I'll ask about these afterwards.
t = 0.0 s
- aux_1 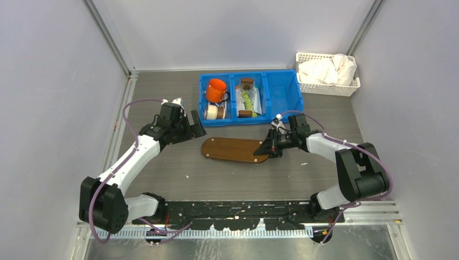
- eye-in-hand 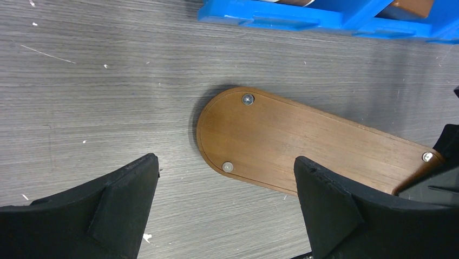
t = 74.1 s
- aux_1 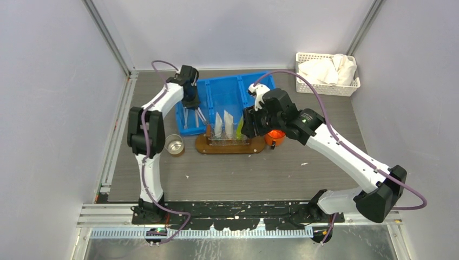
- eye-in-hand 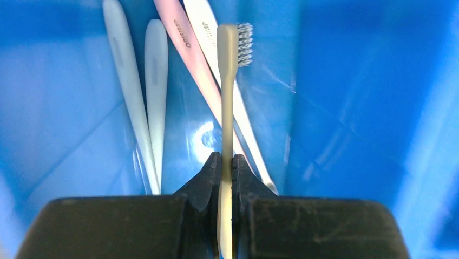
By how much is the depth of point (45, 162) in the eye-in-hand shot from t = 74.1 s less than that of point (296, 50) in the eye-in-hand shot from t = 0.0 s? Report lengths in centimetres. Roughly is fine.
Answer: 19 centimetres
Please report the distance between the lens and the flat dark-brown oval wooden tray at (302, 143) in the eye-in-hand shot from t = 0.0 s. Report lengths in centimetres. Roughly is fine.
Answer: 25 centimetres
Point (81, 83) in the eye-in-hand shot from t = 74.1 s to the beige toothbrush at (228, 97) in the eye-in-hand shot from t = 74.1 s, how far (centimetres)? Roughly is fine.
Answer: 7 centimetres
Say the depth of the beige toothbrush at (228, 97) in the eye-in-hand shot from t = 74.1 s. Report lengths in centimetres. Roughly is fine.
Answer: 12 centimetres
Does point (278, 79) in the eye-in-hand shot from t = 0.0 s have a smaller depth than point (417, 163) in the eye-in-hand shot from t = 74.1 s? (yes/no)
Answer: no
